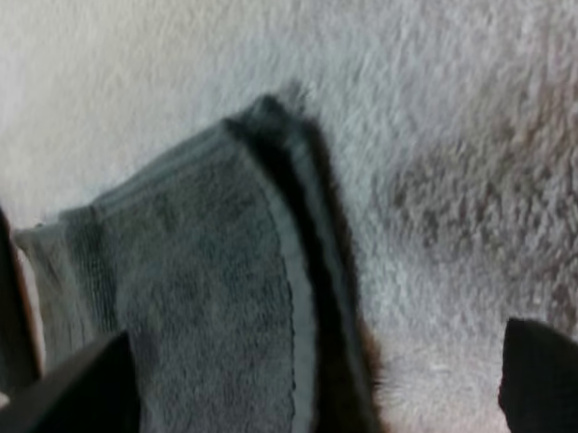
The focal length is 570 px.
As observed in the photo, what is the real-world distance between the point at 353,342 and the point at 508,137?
0.08 metres

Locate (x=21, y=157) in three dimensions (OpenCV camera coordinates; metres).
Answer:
(-0.190, -0.042, 0.408)

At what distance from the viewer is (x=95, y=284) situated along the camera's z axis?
31.9cm

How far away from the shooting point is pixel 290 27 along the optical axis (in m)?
0.19

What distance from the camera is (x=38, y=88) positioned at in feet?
1.18

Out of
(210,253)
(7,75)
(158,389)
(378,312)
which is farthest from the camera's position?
(7,75)

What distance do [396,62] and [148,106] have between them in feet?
0.46

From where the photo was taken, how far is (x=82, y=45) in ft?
0.99

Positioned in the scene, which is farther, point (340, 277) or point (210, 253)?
point (210, 253)

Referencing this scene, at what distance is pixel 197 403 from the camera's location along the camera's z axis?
26.0cm

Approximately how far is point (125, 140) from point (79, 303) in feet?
0.37

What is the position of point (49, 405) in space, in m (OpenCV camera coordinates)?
(-0.033, 0.026, 0.078)

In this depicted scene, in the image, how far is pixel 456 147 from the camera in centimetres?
14.8

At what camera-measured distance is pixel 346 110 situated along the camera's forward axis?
173 mm

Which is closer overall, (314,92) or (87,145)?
(314,92)

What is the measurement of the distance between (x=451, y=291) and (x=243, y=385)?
0.360 feet

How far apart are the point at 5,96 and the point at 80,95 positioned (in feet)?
0.43

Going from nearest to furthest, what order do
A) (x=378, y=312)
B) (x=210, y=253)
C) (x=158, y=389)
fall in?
(x=378, y=312), (x=210, y=253), (x=158, y=389)

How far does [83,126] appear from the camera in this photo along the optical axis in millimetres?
319

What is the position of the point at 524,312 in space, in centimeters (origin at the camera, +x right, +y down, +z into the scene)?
(5.8, 2.4, 14.0)

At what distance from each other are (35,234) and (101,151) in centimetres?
9.9

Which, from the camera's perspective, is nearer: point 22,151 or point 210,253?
point 210,253

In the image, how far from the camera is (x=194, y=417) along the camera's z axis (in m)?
0.26
